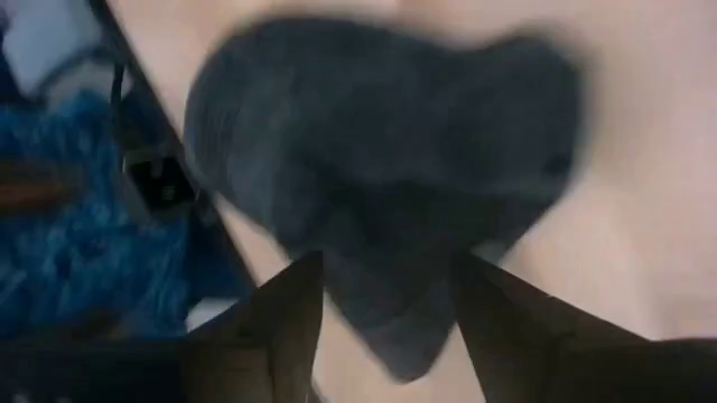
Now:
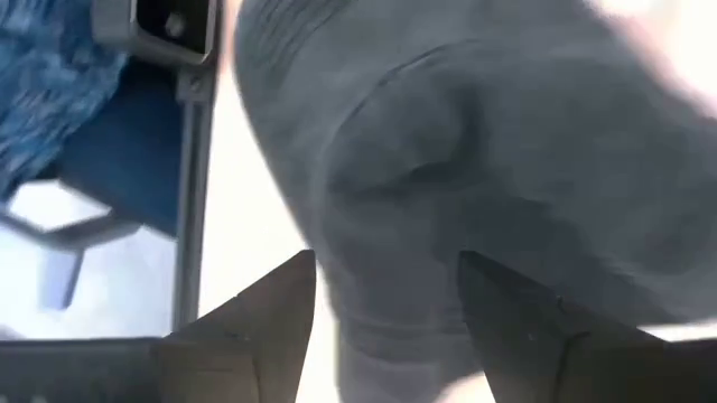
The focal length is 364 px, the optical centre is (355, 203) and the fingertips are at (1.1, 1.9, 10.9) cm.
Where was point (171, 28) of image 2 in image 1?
[166, 194]
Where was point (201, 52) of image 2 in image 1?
[193, 195]
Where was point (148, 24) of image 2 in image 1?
[155, 201]
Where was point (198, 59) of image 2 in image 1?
[194, 199]
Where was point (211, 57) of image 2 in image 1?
[201, 194]
